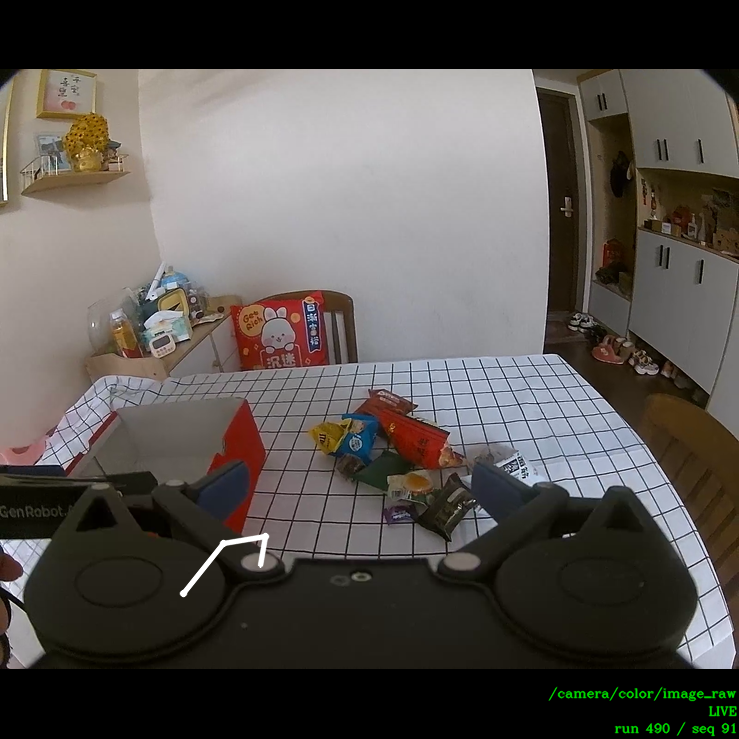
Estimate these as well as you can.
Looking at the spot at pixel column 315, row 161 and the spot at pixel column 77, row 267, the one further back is the spot at pixel column 315, row 161.
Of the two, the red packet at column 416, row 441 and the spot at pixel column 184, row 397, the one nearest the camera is the red packet at column 416, row 441.
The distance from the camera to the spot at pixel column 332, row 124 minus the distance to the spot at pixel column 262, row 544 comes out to 0.599 metres.
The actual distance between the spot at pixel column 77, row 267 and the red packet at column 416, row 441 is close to 1.123 metres.
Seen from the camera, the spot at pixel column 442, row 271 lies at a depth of 1.241 metres.
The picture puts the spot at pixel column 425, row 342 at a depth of 1.387 metres.
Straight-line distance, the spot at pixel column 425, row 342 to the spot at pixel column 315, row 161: 0.840 metres.
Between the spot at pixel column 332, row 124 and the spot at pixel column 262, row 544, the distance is 1.285 metres.
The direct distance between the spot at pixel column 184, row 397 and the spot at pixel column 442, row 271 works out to 0.995 metres.
